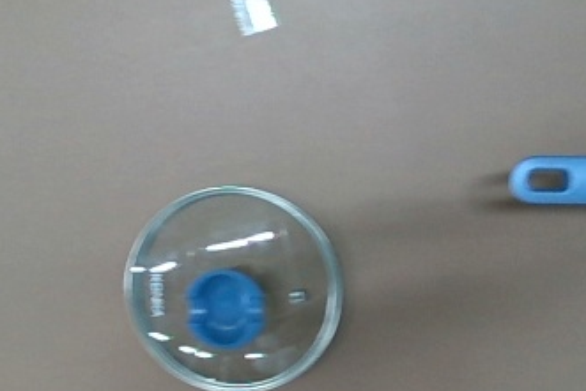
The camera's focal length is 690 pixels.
The width of the blue knob at pixel (227, 298) is 5.5 centimetres.
From the viewpoint of this photo, the blue knob at pixel (227, 298) is 50.9 centimetres away.
